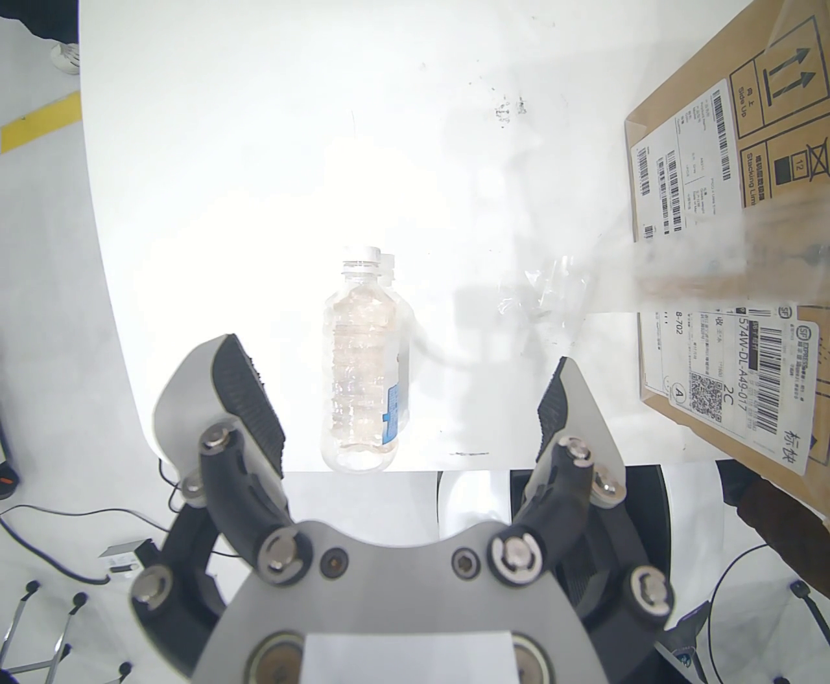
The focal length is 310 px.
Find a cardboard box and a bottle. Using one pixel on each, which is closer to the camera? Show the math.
Cardboard box: pixel (722, 127), depth ≈ 14.4 cm
Bottle: pixel (358, 317), depth ≈ 23.7 cm
Depths: 14.4 < 23.7
Closer: cardboard box
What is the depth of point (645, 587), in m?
0.060
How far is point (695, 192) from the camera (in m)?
0.173
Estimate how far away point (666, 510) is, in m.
0.558
